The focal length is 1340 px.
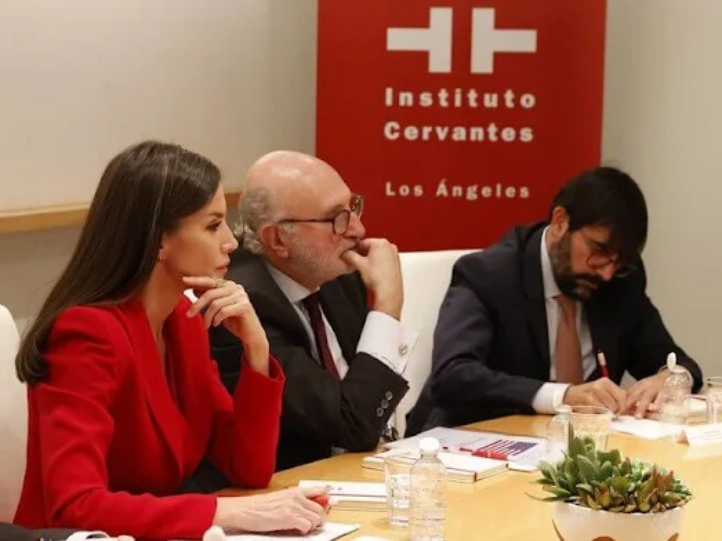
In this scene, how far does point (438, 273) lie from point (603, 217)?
520 millimetres

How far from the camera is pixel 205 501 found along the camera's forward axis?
2187mm

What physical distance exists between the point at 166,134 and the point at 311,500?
2737 millimetres

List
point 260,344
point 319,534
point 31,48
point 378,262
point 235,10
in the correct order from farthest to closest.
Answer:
1. point 235,10
2. point 31,48
3. point 378,262
4. point 260,344
5. point 319,534

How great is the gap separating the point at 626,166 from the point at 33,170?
7.69ft

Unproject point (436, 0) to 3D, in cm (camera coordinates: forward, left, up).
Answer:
(468, -26, 94)

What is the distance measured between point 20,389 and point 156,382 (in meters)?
0.43

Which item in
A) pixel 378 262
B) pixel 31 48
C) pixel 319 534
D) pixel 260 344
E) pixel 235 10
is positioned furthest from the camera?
pixel 235 10

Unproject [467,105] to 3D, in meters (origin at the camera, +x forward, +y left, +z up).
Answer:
(4.75, -0.38, 0.58)

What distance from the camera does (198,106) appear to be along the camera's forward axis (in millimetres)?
4958

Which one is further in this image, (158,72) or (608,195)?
(158,72)

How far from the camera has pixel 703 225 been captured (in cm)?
525

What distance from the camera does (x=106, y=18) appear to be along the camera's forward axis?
449 cm

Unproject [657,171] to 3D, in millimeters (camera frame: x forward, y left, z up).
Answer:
(5298, -1177, 391)

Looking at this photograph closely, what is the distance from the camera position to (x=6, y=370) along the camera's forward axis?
2692 mm

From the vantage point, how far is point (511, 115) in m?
4.76

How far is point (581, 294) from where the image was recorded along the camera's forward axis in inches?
144

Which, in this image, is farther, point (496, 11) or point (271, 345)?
point (496, 11)

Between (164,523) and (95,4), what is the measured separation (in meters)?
2.69

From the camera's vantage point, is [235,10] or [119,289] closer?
[119,289]

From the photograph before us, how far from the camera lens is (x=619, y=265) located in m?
3.62

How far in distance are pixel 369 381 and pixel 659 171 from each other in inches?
106

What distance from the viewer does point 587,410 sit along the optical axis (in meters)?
2.71
